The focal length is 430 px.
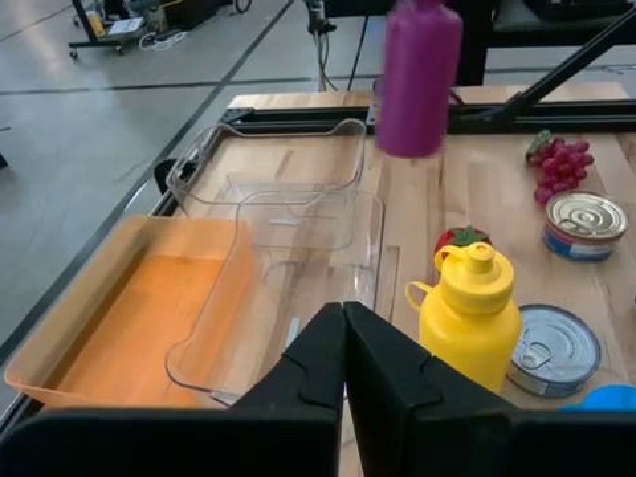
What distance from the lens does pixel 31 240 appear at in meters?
2.145

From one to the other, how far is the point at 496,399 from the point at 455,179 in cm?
62.7

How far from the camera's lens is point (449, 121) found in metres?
0.740

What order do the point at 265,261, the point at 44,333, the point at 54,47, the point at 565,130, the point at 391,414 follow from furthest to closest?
the point at 54,47 → the point at 565,130 → the point at 265,261 → the point at 44,333 → the point at 391,414

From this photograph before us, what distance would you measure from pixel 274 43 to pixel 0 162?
2.338m

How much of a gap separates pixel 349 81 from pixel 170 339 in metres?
2.683

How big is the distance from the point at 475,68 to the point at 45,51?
4.941 m

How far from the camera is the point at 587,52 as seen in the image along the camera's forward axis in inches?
24.63

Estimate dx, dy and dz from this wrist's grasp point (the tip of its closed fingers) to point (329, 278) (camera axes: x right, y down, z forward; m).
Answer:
(0.007, 0.031, 0.430)

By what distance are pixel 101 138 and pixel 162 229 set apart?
2.703m

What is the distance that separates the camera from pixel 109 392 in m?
0.454

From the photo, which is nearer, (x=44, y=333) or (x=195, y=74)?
(x=44, y=333)

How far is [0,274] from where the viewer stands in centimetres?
197.4

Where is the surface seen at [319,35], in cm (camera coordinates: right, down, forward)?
(0.4, -55.1, 116.4)

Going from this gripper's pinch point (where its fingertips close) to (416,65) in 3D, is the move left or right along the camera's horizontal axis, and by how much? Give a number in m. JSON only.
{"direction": "right", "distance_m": 0.085}

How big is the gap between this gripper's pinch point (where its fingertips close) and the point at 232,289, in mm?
406

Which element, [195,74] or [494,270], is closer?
[494,270]

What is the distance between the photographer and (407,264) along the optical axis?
1.774 feet

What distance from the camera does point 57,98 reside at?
3475 millimetres

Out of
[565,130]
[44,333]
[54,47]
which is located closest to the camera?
[44,333]

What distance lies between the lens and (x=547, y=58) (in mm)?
2635

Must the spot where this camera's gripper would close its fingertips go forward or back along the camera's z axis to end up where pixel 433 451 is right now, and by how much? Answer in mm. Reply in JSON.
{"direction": "back", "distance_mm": 57}

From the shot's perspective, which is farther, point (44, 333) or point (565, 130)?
point (565, 130)

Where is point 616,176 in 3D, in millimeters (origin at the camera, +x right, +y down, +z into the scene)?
(418, -86, 610)

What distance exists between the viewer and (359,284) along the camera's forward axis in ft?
1.727

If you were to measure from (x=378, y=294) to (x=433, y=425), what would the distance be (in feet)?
1.520

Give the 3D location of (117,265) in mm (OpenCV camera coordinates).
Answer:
(-271, 37, 569)
